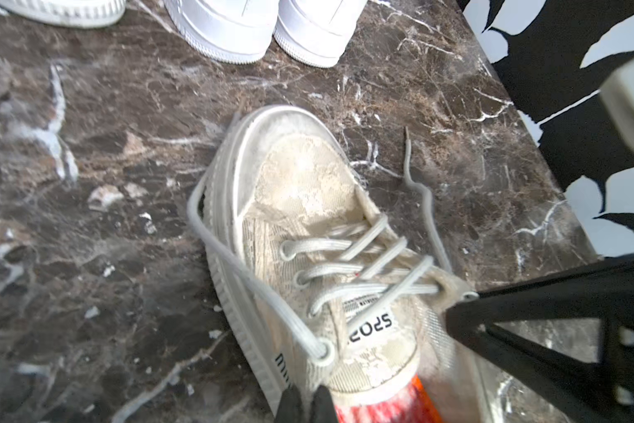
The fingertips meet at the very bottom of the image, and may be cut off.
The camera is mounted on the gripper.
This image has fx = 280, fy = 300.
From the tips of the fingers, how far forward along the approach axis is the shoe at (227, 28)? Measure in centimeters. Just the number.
17.6
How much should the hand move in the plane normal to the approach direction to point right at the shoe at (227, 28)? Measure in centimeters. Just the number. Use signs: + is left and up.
(5.0, 12.4)
